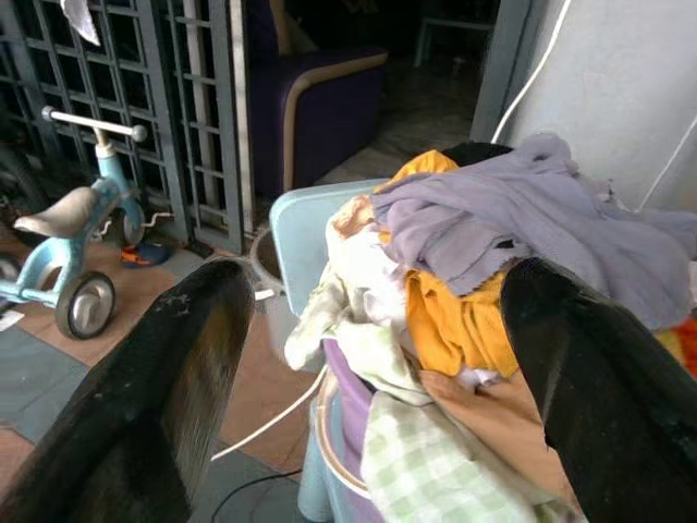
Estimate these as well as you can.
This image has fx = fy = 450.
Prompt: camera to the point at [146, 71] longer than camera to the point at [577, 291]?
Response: Yes

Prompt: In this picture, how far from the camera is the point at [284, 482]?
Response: 89 centimeters

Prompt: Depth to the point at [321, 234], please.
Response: 54 centimeters

